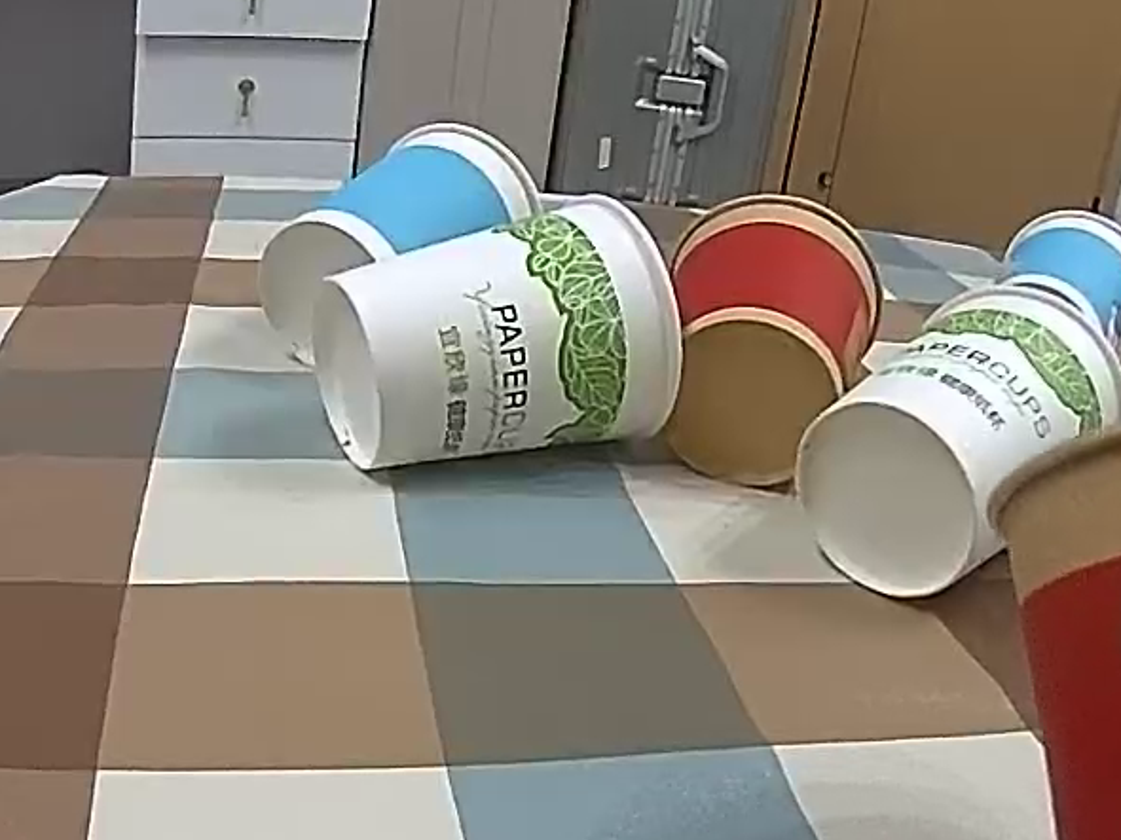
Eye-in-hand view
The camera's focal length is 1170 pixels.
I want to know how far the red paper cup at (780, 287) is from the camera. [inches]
Estimated at 14.2 inches.

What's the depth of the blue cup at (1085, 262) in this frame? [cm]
It's about 49.2 centimetres away.

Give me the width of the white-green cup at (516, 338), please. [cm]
6.3 centimetres, roughly.

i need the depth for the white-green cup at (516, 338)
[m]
Maybe 0.315 metres.

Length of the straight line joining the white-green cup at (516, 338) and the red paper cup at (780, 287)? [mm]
Best guess: 95 millimetres.

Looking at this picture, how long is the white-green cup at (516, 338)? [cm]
It's about 10.5 centimetres long.

